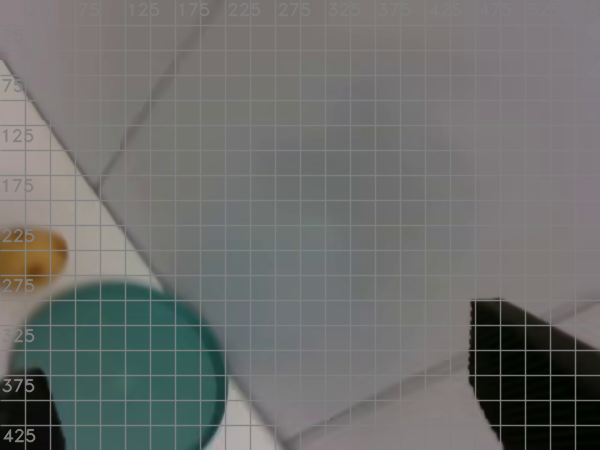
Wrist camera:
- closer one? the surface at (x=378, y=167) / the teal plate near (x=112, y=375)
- The surface at (x=378, y=167)
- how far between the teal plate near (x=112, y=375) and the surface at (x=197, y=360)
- 0.090 m
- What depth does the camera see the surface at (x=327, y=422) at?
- 0.585 m
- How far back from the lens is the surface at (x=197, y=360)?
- 0.604 m
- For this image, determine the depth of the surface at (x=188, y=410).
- 0.570 m
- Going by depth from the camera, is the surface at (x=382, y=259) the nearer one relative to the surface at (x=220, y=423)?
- Yep
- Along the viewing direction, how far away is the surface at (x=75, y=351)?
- 0.541 m
